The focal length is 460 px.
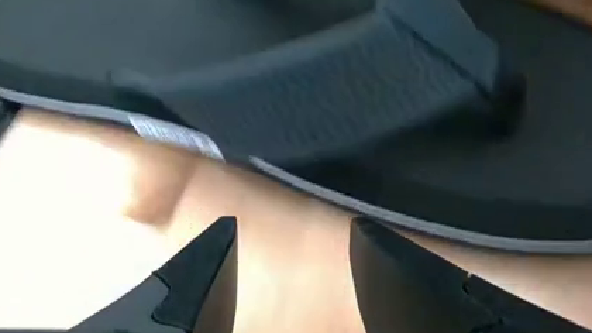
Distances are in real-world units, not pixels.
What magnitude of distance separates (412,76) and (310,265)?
0.072 meters

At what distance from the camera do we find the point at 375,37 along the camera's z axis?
0.457ft

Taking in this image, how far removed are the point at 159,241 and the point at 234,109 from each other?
0.062 meters

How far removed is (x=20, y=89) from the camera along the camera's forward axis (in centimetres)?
18.8

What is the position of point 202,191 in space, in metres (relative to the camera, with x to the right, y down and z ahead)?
(-0.037, 0.010, 0.178)

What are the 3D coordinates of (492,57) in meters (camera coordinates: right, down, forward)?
(0.061, -0.034, 0.148)

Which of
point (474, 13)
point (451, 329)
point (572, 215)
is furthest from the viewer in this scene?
point (474, 13)

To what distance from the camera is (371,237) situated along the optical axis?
9.3 cm

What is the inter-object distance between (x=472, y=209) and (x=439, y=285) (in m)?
0.084

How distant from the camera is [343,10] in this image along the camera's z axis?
18.8 cm

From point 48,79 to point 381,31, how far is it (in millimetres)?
141

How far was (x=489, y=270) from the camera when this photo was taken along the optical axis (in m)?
0.158

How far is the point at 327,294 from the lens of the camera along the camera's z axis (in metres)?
0.157

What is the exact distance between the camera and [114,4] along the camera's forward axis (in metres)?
0.205

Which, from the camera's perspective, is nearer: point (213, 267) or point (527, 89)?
point (213, 267)

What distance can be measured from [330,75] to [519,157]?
0.070m

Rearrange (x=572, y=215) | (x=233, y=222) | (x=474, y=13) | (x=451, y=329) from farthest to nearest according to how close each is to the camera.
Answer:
(x=474, y=13) > (x=572, y=215) > (x=233, y=222) > (x=451, y=329)

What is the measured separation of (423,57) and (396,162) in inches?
1.42

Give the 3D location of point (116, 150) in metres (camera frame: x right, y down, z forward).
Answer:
(-0.077, -0.007, 0.189)

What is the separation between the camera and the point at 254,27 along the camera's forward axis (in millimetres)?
186

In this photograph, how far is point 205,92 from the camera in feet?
0.472

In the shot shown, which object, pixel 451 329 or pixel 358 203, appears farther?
pixel 358 203
